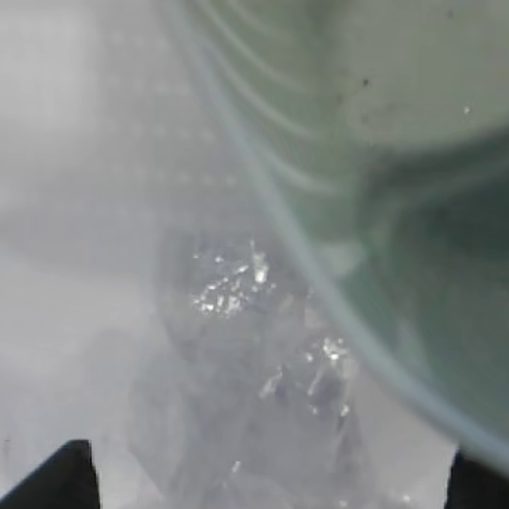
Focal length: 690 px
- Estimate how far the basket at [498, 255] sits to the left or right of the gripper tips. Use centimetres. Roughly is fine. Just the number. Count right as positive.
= 5
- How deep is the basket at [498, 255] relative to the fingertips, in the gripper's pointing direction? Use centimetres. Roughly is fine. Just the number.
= 3
